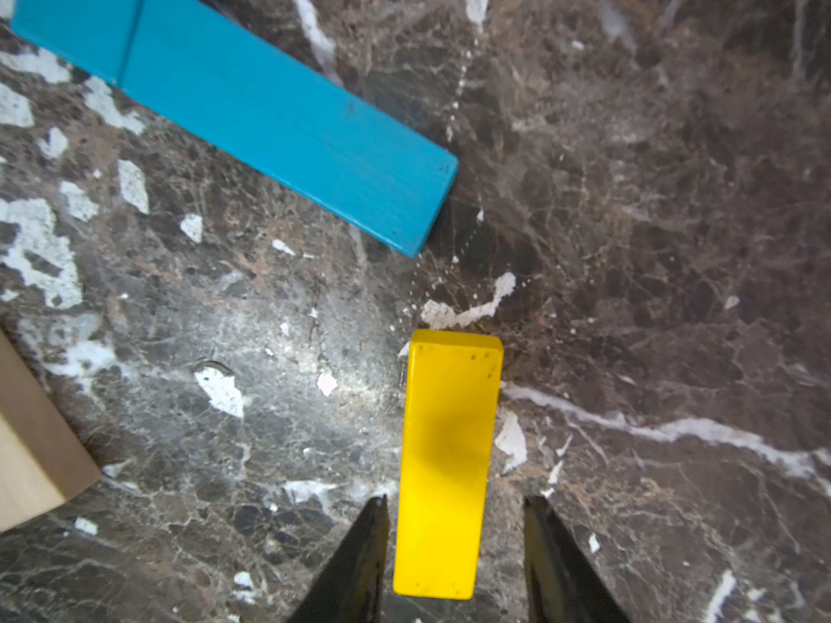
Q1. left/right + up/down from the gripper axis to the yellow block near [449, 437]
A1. Left: 0.2 centimeters / up: 1.0 centimeters

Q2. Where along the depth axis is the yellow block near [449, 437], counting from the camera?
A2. 10.6 centimeters

